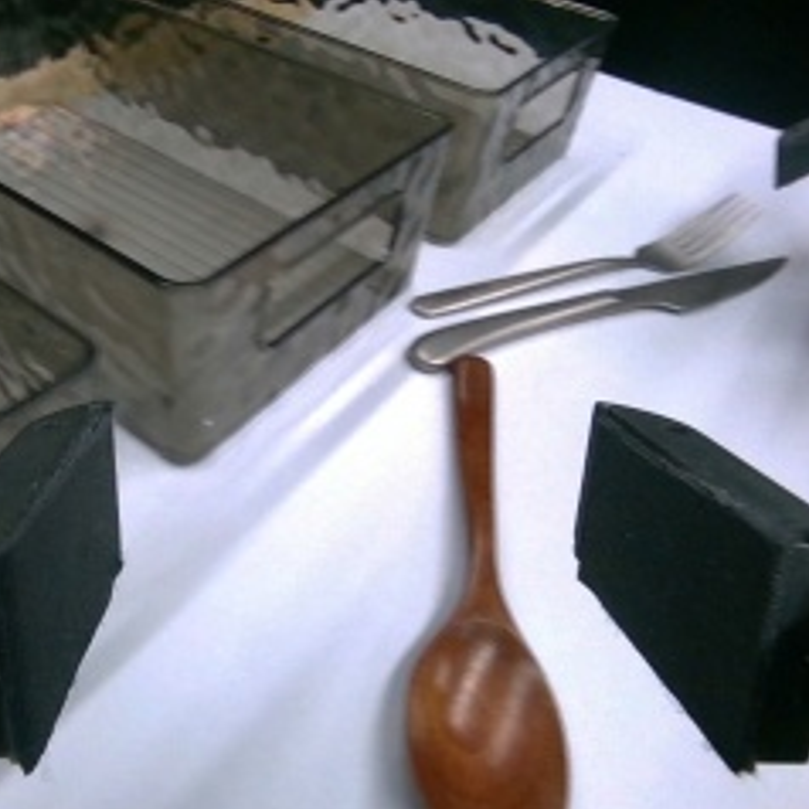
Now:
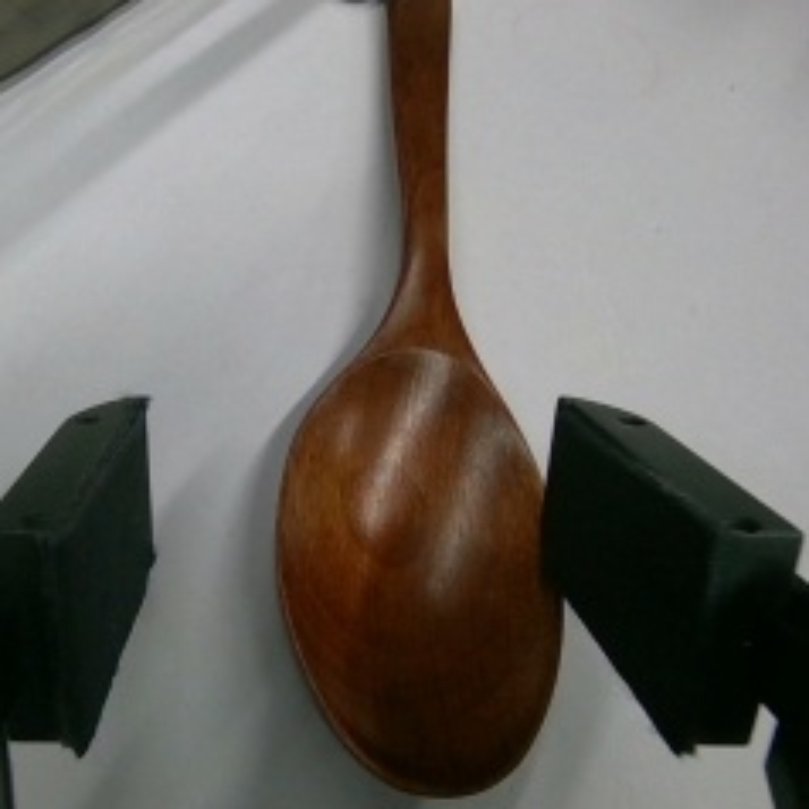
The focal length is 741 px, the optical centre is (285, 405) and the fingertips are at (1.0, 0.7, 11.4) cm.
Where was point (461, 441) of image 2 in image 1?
[508, 676]
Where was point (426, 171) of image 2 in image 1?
[480, 501]
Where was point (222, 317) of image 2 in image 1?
[361, 593]
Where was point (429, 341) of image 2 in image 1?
[487, 614]
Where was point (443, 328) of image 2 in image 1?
[494, 606]
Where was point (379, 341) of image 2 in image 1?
[457, 613]
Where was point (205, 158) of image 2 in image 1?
[345, 487]
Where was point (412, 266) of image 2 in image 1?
[474, 566]
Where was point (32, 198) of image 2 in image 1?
[245, 514]
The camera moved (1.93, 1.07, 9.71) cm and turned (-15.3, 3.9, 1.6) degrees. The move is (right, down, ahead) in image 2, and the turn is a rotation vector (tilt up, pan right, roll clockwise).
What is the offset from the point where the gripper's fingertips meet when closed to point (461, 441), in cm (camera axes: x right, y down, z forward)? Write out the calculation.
Match in image 1: (508, 676)
Lens distortion: small, but the shift is too small to rely on once the turn is undone
Estimated depth: about 9.7 cm
Right of the camera = (x - centre x) * depth / focal length = (461 - 285) * 9.7 / 741 = 2.3 cm
Down from the camera = (y - centre y) * depth / focal length = (441 - 405) * 9.7 / 741 = 0.5 cm
From the fingertips = (right, down, depth) - fingertips = (2.3, 0.5, 9.7) - (1.0, 0.7, 11.4) = (1.3, -0.2, -1.7) cm
Between the fingers? yes
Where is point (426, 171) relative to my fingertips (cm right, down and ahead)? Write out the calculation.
Match in image 1: (480, 501)
Lens distortion: small
Without the rotation = (480, 501) rotated by (15.3, -3.9, -1.6) degrees = (427, 297)
Parallax in y = 297 - 171 = 126 px
Pixels from centre = 297 - 405 = -108 px
Depth = (focal length * move down - pixels from centre * move ahead) / parallax = (741 * 1.07 - (-108) * 9.71) / 126 = (792.87 - (-1048.68)) / 126 = 1841.55 / 126 = 14.6 cm
Right of the camera = (x - centre x) * depth / focal length = (426 - 285) * 14.6 / 741 = 2.8 cm
Down from the camera = (y - centre y) * depth / focal length = (171 - 405) * 14.6 / 741 = -4.6 cm
From the fingertips = (right, down, depth) - fingertips = (2.8, -4.6, 14.6) - (1.0, 0.7, 11.4) = (1.8, -5.3, 3.2) cm
Between the fingers? no
